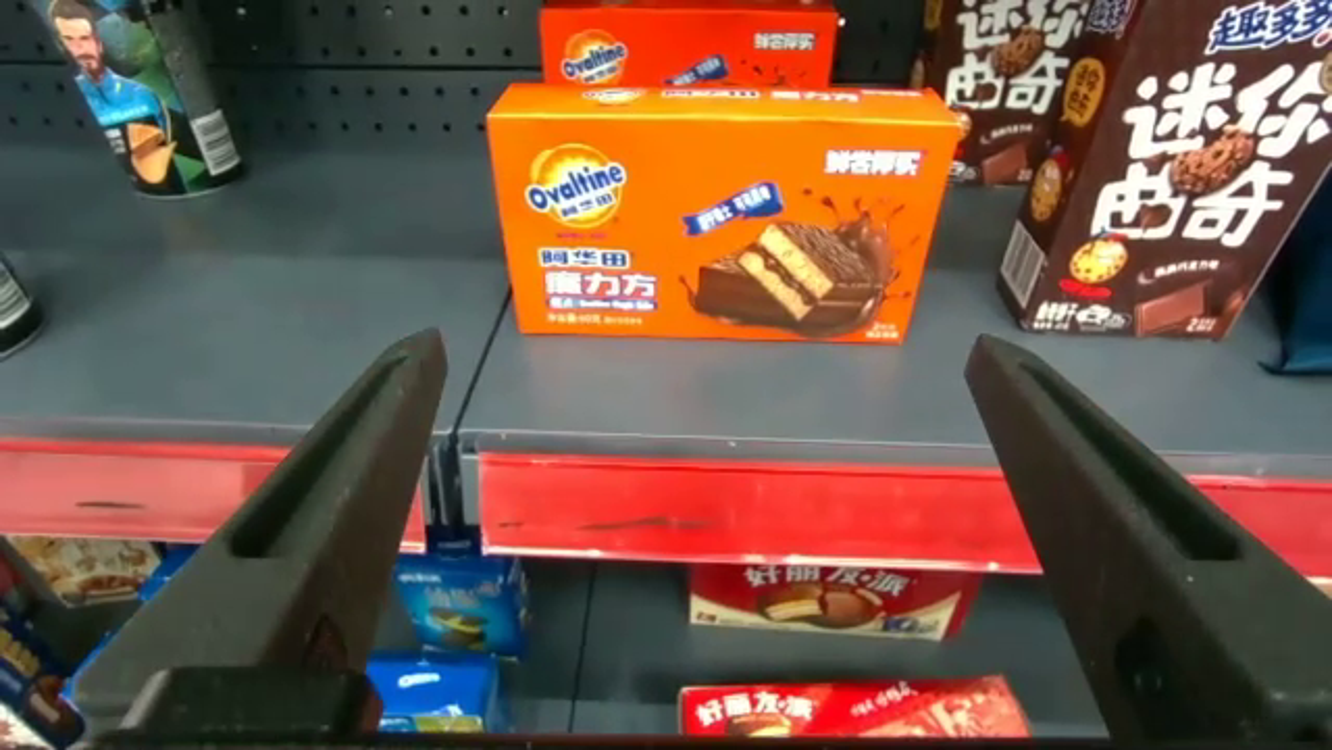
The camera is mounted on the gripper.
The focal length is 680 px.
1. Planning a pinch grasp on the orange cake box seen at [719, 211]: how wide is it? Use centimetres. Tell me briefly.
I'd estimate 9.8 cm.
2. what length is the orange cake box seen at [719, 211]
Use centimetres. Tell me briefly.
Estimated 16.6 cm.
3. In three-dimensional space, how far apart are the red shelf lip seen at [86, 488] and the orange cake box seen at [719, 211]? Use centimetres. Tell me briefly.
Best guess: 26.9 cm.
